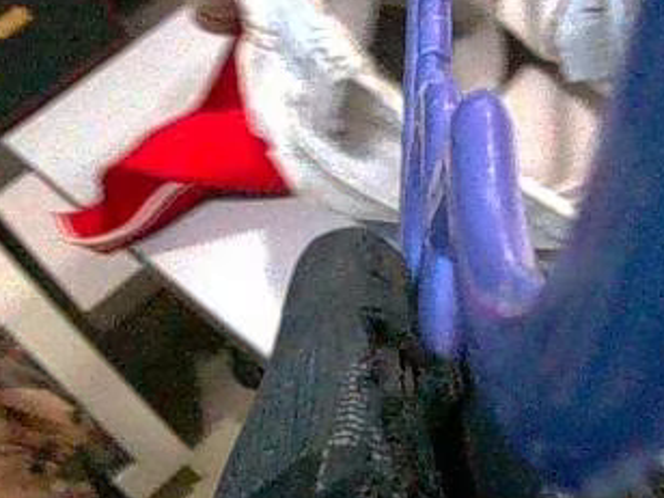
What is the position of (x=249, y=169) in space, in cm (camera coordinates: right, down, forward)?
(-3.8, -3.7, 40.0)

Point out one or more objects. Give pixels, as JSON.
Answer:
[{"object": "hanger", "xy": [443, 104]}]

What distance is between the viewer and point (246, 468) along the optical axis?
0.064m

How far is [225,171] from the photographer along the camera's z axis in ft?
1.331

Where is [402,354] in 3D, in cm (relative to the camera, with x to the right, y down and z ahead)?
(0.6, 0.8, 7.0)

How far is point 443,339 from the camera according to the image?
0.072m

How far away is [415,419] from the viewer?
0.066 m

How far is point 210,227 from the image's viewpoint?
0.410 m

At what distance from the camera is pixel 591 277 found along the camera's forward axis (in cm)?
6.8

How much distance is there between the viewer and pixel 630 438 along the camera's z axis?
0.067 m

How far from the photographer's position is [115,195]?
1.443ft
